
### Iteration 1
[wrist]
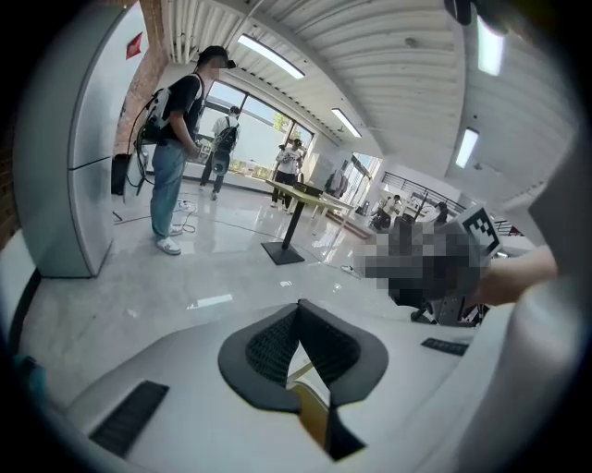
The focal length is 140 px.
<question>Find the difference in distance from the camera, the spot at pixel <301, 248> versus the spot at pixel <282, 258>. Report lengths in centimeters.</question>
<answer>41</answer>
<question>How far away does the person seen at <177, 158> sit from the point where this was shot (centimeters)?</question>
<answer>64</answer>

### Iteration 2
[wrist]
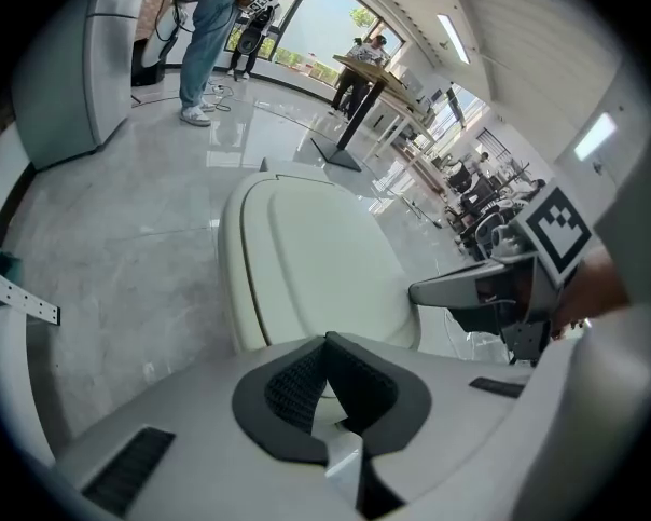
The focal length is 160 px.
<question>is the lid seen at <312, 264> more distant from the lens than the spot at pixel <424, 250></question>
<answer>No</answer>
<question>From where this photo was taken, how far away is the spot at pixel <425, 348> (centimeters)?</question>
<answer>75</answer>
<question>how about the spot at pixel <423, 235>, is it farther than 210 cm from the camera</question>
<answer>No</answer>
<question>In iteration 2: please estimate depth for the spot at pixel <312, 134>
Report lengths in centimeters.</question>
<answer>131</answer>
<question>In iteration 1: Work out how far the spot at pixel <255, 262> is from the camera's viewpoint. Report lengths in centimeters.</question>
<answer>124</answer>
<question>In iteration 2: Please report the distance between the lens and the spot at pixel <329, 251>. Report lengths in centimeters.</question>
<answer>15</answer>
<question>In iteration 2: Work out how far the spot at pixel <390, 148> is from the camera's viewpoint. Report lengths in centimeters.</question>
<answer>308</answer>
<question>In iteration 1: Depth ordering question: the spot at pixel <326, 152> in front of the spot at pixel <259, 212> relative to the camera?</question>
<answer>No</answer>
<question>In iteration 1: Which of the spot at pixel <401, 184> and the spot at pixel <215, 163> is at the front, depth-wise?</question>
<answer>spot at pixel <215, 163></answer>
